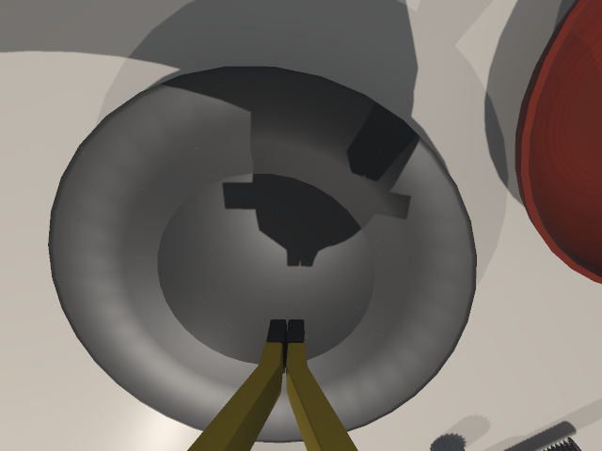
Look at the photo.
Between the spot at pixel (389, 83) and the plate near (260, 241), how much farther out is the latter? About 3 cm.
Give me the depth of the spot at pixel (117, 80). About 16 cm.
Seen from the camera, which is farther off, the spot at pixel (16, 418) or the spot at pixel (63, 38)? The spot at pixel (16, 418).
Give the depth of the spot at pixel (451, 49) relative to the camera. About 15 cm.
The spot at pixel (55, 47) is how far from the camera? About 15 cm.
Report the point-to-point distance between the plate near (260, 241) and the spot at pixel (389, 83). About 11 cm.
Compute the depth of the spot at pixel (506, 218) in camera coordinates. About 18 cm.
